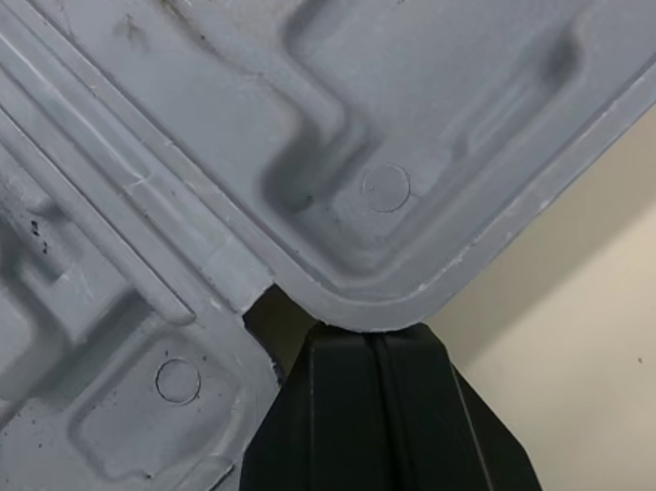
**Not the pixel distance, the real one: how far is the surface at column 375, row 345 from the surface at column 593, row 127 (inches)?**
1.7

**what depth is the surface at column 593, row 127 at
Give it in inches.**
3.3

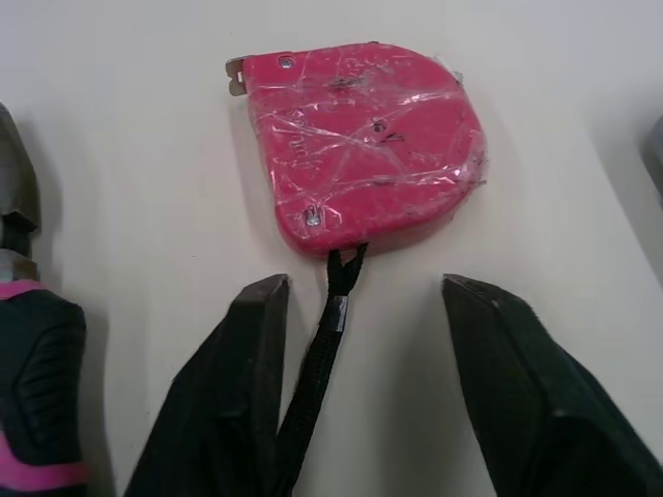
**Not the pixel distance, the real one: how far is the surface at column 310, row 165 from the surface at column 413, row 221 (inches)?**
1.1

**what depth is the surface at column 320, row 253 at
Give it in inches.**
3.9

